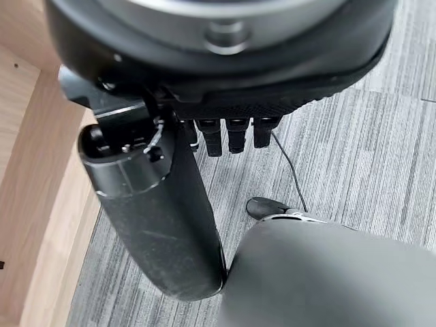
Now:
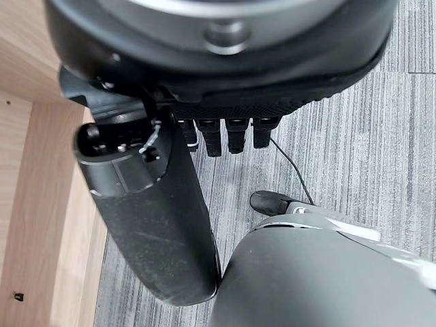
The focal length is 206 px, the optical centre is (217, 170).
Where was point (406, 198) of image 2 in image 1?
[400, 221]
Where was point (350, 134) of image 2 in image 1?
[355, 151]
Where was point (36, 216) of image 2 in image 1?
[28, 185]
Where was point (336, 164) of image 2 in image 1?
[338, 178]
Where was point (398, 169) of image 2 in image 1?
[396, 192]
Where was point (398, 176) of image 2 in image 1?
[395, 198]
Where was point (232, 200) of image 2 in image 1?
[230, 198]
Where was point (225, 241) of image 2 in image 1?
hidden
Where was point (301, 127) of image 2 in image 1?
[308, 136]
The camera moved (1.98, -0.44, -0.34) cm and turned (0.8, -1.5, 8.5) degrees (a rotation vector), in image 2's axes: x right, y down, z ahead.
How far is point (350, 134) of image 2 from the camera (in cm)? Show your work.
Same point in image 1: (355, 151)
Lens distortion: small
Corrected for the turn = (355, 151) rotated by (-0.8, 1.5, -8.5) degrees = (358, 133)
Parallax in x = 358 − 350 = 8 px, too small to triangulate
Depth ≈ 53.9 cm
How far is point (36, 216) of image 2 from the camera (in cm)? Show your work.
Same point in image 1: (28, 185)
Lens distortion: small
Corrected for the turn = (28, 185) rotated by (-0.8, 1.5, -8.5) degrees = (42, 214)
Parallax in x = 42 − 36 = 6 px, too small to triangulate
Depth ≈ 63.6 cm
